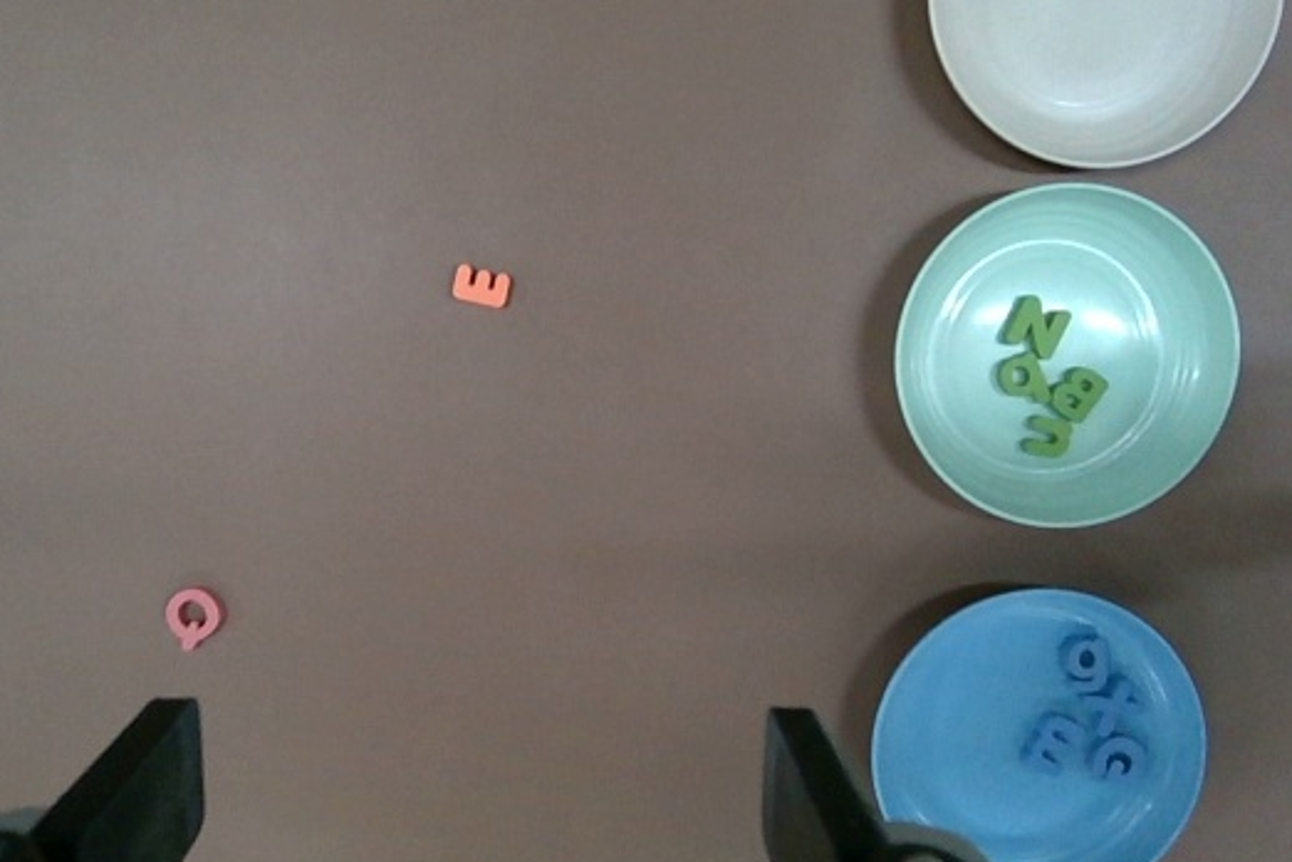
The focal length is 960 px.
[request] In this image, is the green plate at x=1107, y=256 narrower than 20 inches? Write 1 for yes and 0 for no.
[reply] 1
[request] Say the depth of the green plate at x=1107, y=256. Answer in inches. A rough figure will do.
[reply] 22 inches.
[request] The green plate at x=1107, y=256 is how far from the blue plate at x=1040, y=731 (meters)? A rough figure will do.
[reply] 0.29 meters.
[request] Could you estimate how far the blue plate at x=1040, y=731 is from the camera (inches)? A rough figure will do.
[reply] 23 inches.
